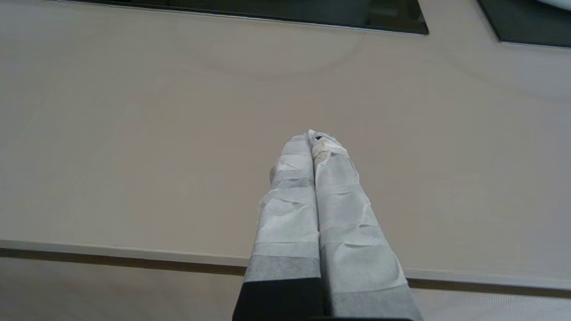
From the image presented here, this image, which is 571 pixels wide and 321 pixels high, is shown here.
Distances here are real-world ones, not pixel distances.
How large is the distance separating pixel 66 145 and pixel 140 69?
3.63 inches

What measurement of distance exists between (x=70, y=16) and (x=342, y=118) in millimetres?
288

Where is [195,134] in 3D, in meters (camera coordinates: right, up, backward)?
(-0.069, 0.019, -0.263)

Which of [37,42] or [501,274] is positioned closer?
[501,274]

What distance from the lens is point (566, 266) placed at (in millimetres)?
222

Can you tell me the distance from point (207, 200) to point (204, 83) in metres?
0.115

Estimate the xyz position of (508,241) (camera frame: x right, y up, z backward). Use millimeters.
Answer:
(148, -54, -229)

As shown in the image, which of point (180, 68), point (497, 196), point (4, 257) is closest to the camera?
point (4, 257)

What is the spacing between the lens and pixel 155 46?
32.1 cm

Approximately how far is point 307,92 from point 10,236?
233 millimetres

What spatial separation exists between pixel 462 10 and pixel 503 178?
0.766 ft

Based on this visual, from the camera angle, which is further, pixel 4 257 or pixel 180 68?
pixel 180 68

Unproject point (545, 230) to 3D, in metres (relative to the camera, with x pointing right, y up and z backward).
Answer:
(0.178, -0.048, -0.236)

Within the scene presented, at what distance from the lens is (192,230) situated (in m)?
0.218

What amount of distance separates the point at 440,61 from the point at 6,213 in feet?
1.224

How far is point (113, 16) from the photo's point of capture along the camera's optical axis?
345 millimetres

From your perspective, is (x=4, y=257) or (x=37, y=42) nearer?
(x=4, y=257)

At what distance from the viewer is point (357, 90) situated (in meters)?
0.305

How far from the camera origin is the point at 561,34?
14.77 inches

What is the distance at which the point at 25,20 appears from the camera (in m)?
0.332

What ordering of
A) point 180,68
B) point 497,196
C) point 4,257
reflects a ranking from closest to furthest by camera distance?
point 4,257 < point 497,196 < point 180,68

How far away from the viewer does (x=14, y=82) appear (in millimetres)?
283

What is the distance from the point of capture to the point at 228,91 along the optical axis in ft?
0.960
